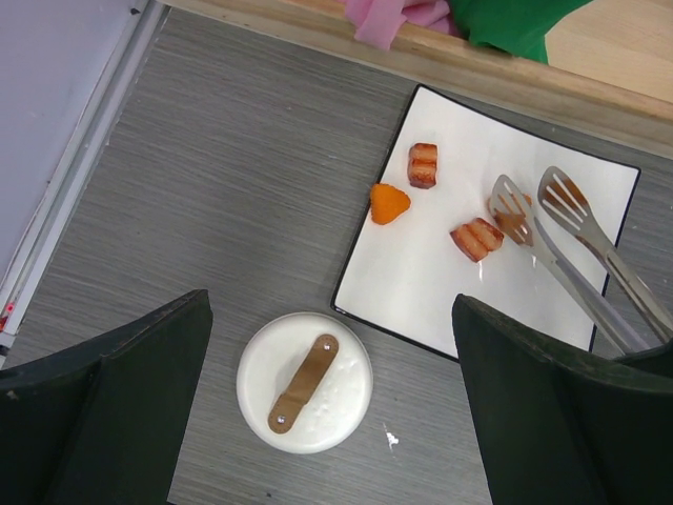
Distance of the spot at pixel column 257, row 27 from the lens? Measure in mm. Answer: Looks like 384 millimeters.
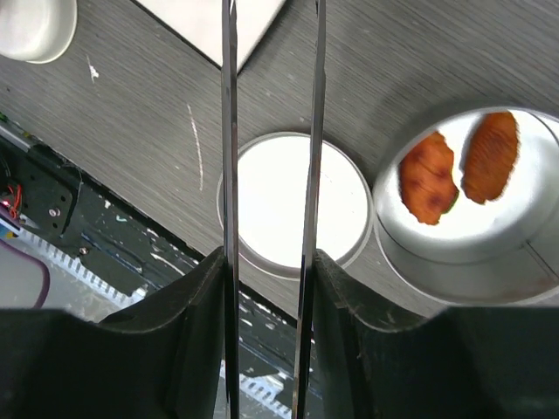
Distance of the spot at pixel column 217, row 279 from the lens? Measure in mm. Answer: Looks like 110 millimeters.
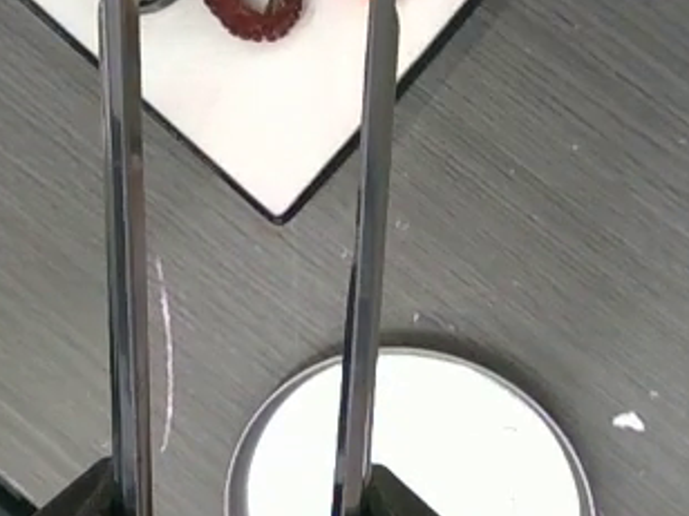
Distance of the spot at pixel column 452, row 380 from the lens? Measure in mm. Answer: Looks like 321 millimeters.
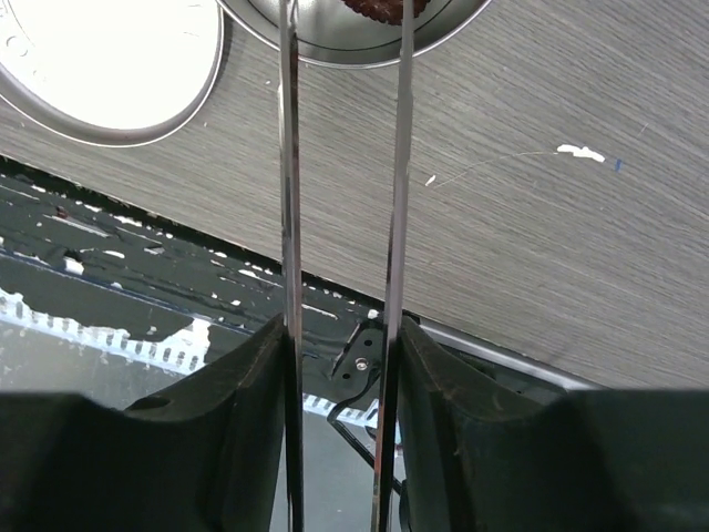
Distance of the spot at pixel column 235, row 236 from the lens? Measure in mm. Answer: Looks like 292 millimeters.
